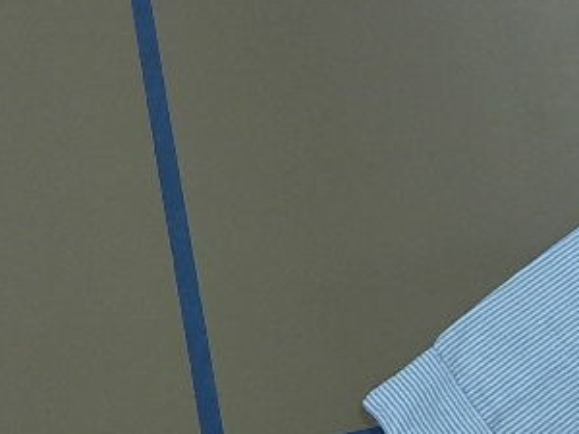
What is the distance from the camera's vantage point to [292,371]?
0.42 meters

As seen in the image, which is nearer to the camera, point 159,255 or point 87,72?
point 159,255

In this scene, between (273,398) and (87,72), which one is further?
(87,72)

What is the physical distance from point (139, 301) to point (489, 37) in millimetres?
230

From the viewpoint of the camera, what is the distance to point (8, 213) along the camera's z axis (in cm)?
44.2

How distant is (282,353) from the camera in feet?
1.40

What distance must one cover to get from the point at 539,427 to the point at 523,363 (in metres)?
0.03

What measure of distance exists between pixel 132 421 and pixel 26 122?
156 millimetres

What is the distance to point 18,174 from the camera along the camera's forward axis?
449 millimetres

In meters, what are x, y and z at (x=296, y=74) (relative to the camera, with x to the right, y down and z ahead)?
(0.004, -0.074, 0.470)

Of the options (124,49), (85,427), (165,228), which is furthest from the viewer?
(124,49)

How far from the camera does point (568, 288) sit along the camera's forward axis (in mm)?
439

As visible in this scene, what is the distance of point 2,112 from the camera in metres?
0.46

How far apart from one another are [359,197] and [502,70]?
0.11 m

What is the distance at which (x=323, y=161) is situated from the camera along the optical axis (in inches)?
17.94

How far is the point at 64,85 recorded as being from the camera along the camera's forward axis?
46.4 cm

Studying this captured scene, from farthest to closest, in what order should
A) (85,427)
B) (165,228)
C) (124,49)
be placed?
(124,49) → (165,228) → (85,427)

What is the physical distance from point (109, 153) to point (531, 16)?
23.6 cm

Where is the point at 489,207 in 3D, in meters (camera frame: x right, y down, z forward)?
(0.102, -0.005, 0.451)

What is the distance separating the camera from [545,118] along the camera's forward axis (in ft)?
1.53

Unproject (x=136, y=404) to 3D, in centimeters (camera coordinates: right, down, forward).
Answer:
(-7.0, 8.6, 41.6)

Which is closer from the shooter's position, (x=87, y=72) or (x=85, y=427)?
(x=85, y=427)

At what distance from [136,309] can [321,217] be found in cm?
9.9
